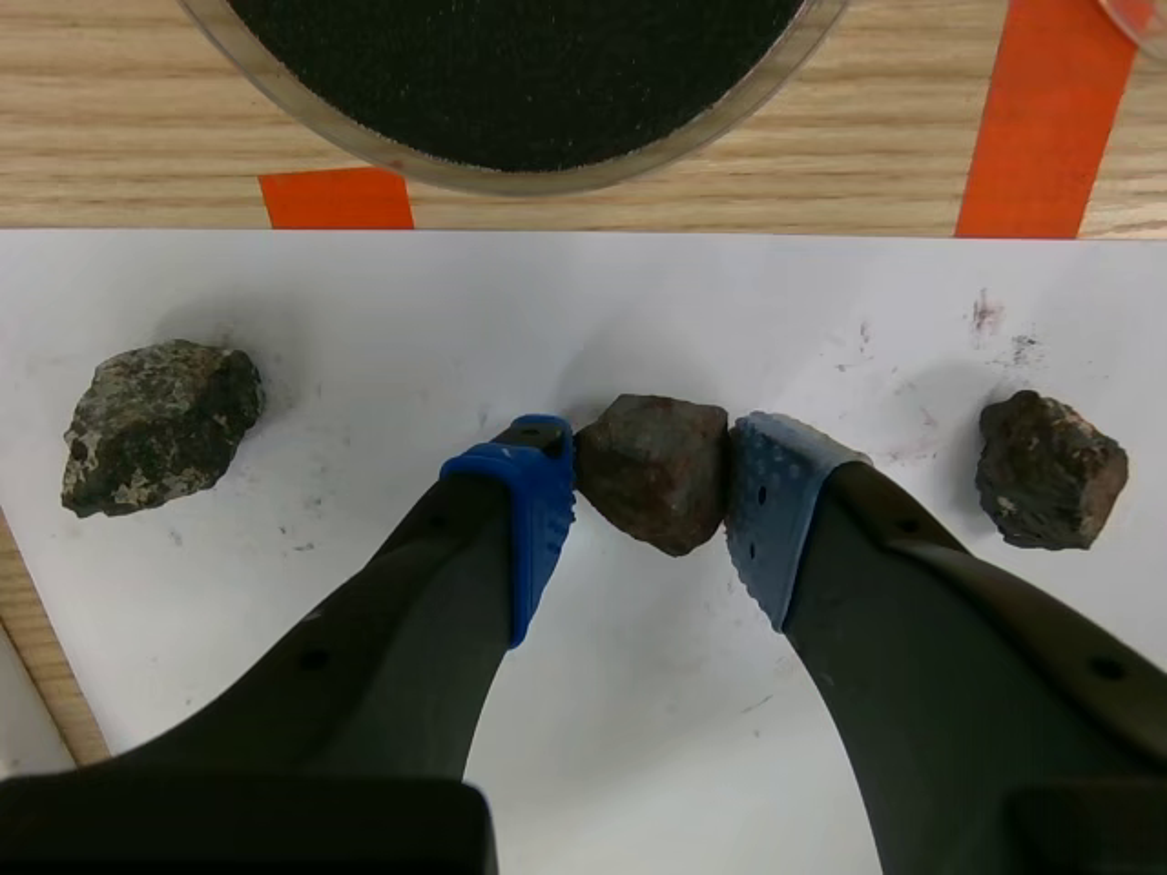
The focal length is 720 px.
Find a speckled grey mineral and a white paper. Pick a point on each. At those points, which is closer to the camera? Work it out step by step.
Speckled grey mineral: at (157, 425), depth ≈ 9.4 cm
White paper: at (604, 728), depth ≈ 15.4 cm
Depths: 9.4 < 15.4
Closer: speckled grey mineral
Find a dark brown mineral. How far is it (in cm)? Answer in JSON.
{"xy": [1047, 471], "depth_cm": 10.9}
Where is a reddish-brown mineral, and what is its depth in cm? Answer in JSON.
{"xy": [659, 478], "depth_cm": 12.2}
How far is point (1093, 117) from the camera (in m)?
0.102
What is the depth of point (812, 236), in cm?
10.7
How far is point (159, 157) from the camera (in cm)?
9.7
